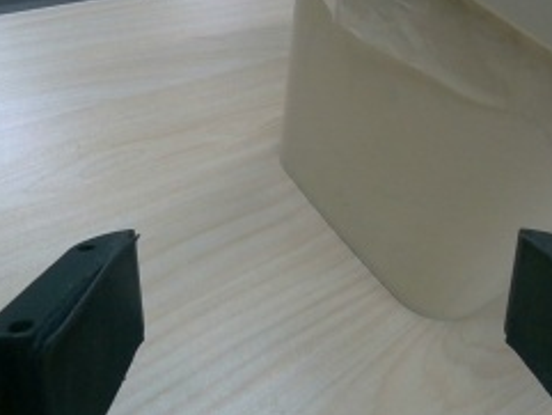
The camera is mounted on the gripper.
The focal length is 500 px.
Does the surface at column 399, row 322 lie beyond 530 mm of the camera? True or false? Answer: false
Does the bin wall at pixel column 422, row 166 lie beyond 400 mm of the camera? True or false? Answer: false
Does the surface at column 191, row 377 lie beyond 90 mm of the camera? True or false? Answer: true
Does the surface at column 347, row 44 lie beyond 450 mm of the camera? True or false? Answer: false
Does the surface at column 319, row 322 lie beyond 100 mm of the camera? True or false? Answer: true
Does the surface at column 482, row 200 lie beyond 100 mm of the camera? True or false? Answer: true
